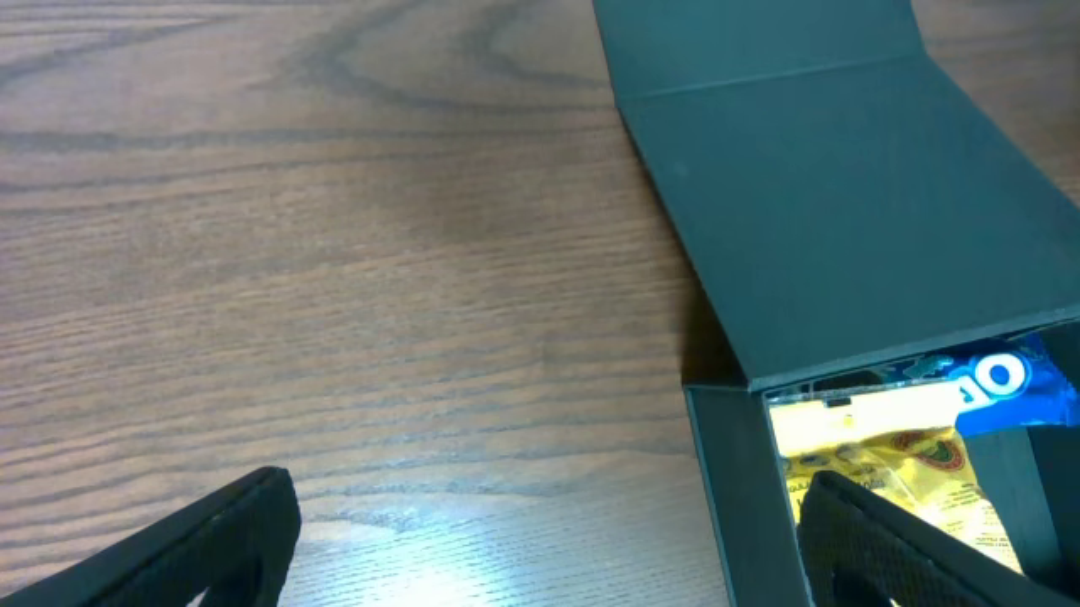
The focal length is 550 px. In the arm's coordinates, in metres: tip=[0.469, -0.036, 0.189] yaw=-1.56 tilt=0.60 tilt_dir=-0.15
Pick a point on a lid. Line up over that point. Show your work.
Lid: at (880, 230)
Where the gripper would land: (500, 419)
Error right in the image ~ 0.175 m
Error up in the image ~ 0.093 m
Image right, in the arm's axes = (cos(yaw), sin(yaw)) = (cos(-1.56), sin(-1.56)) = (0.011, -1.000)
Image up, in the arm's axes = (-sin(yaw), cos(yaw)) = (1.000, 0.011)
Move = error right * image right + error up * image up = 0.175 * (0.011, -1.000) + 0.093 * (1.000, 0.011) = (0.095, -0.174) m
Target = tip + move = (0.469, -0.036) + (0.095, -0.174) = (0.564, -0.210) m
Length of the move = sqrt(0.095**2 + (-0.174)**2) = 0.198 m
Lined up already (within 0.02 m)? 0.198 >= 0.02, so no
